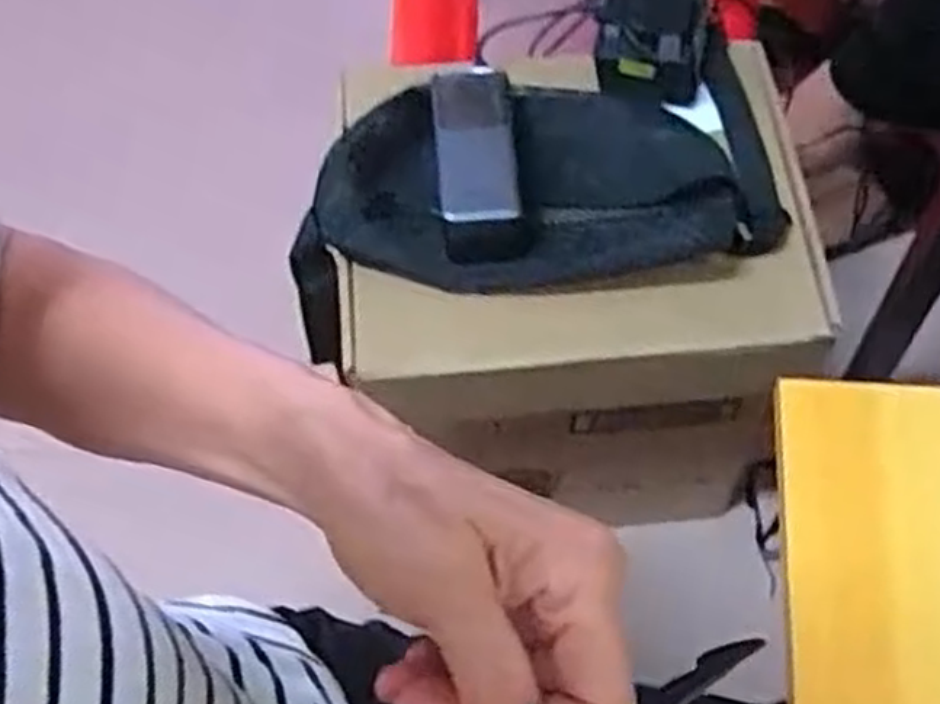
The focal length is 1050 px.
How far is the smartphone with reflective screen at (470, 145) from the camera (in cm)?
70.9
